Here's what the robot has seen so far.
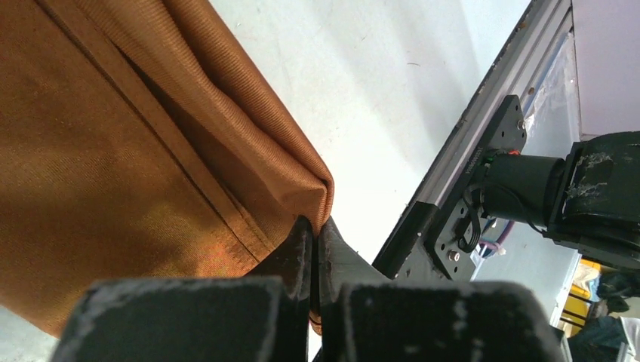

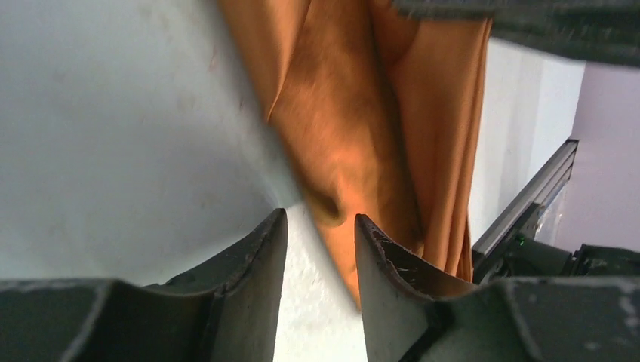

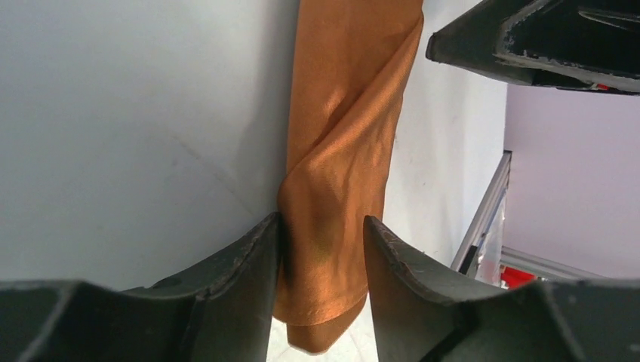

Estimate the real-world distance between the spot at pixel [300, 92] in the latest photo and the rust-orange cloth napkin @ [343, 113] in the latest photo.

2.1 centimeters.

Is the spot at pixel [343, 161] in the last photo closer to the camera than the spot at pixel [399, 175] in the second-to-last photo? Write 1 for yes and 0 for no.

1

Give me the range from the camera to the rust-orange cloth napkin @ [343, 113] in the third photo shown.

13.9 centimeters.

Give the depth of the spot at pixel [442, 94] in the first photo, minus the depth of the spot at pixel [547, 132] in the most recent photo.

-26.5 centimeters.

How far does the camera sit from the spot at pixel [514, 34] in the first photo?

34.4 centimeters.

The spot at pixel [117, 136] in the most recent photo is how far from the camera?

9.2 centimeters.

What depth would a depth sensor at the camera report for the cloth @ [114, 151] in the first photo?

12.2 centimeters.

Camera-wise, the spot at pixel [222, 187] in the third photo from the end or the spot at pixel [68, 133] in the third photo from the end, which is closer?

The spot at pixel [68, 133] in the third photo from the end.

